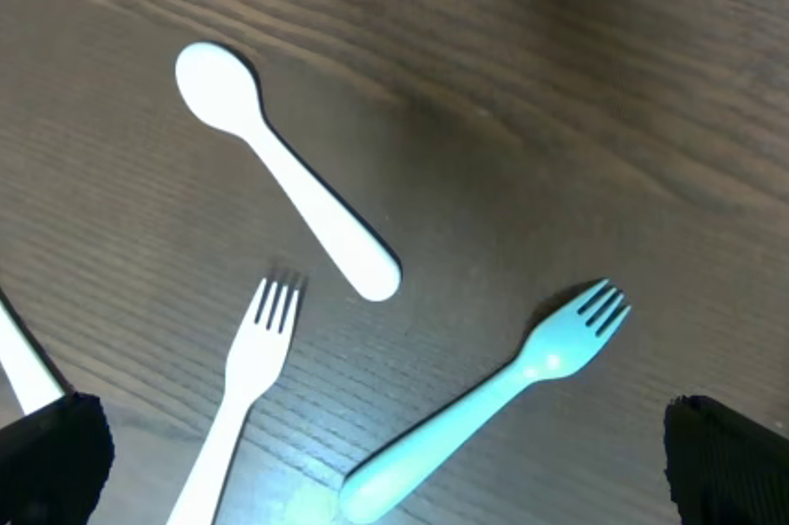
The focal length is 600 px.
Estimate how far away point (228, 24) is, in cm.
30.5
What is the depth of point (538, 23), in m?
0.29
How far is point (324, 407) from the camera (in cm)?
27.8
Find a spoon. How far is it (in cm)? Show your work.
Location: (217, 84)
Opposite edges: (184, 50), (398, 284)
Size in pixels = √((398 − 184)² + (284 − 50)²) = 317 px
Physical size ≈ 15.8 cm
Distance from the camera = focal length × physical size / size in pixels = 600 × 15.8 / 317 = 29.9 cm
